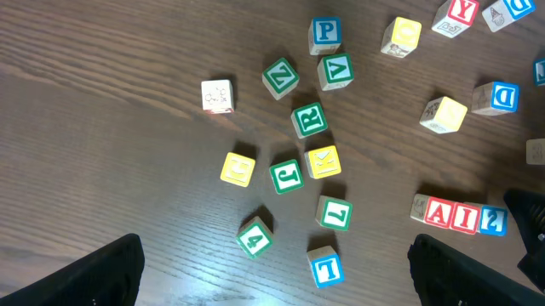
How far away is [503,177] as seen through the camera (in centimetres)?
33.0

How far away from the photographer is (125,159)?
1.033 feet

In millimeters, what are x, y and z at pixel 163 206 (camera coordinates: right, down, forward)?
(-127, 61, 315)

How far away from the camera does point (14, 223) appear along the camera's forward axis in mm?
308

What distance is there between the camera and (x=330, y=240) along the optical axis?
32.0 cm

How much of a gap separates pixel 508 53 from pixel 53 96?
0.54 metres

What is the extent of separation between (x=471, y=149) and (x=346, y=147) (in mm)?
153

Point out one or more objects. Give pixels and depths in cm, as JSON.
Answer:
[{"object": "cube", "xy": [440, 212], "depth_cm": 29.6}]

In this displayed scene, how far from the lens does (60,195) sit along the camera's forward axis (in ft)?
1.02

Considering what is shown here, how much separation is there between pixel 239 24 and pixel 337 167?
0.659 ft

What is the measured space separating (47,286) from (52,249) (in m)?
0.32

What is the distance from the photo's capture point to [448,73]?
331 mm

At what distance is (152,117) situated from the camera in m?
0.32

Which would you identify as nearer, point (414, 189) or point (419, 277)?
point (419, 277)

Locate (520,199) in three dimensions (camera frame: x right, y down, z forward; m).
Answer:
(0.253, 0.047, 0.281)

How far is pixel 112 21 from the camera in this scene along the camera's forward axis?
32.0 centimetres
